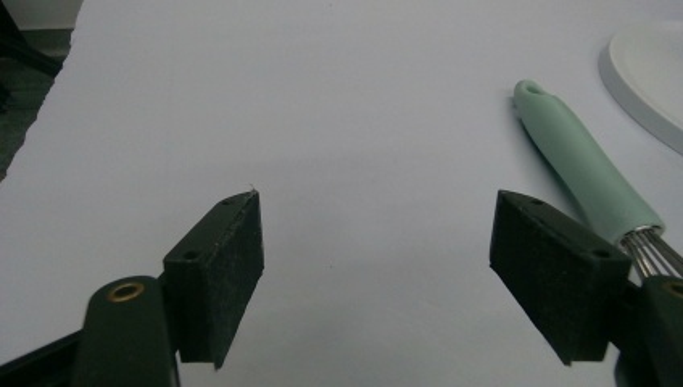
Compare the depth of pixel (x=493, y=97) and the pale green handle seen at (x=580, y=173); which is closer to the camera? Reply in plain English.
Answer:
In the comparison between pixel (x=493, y=97) and the pale green handle seen at (x=580, y=173), the closer to the camera is the pale green handle seen at (x=580, y=173).
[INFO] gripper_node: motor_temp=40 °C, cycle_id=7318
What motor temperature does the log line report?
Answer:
The log line reports a motor temperature of 40 °C.
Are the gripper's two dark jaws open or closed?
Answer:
Open
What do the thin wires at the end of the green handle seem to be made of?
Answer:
Shiny metal
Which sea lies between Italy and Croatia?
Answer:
The Adriatic Sea lies between Italy and Croatia.
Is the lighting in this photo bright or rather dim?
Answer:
Rather dim
